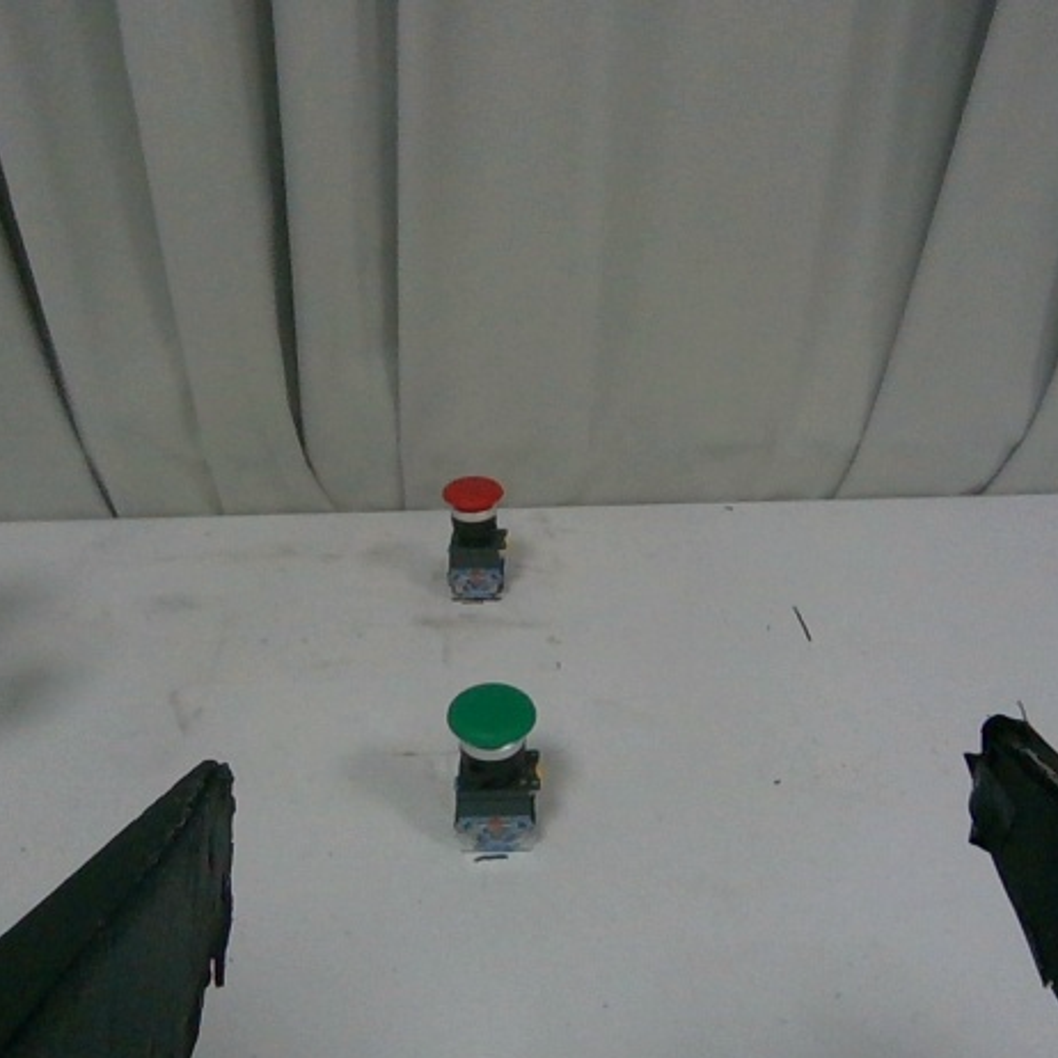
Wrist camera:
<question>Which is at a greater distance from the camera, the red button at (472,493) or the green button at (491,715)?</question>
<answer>the red button</answer>
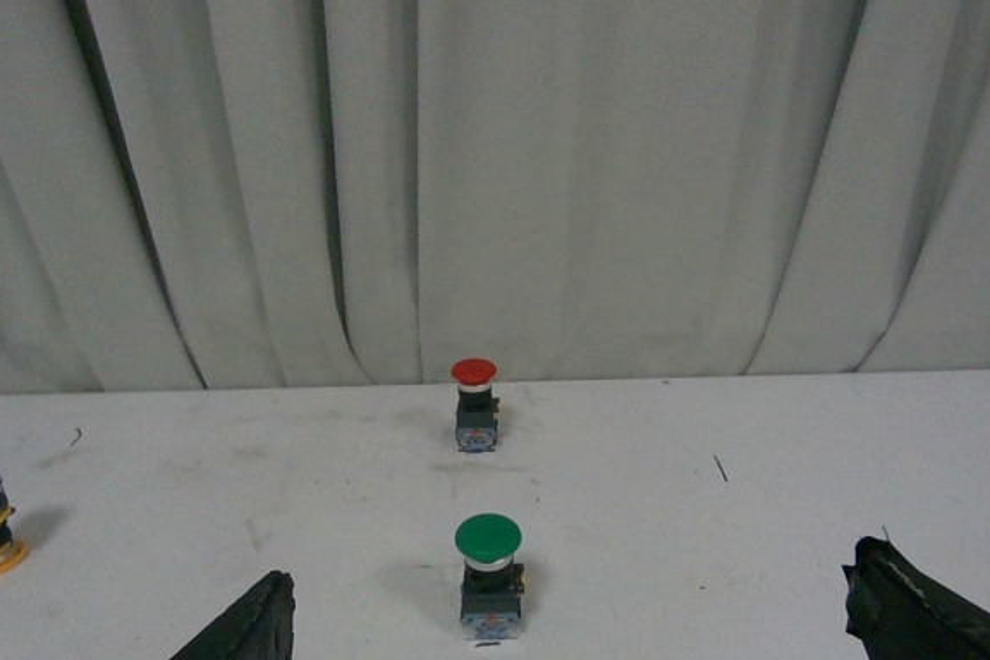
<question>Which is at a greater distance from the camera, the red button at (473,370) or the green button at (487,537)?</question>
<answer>the red button</answer>
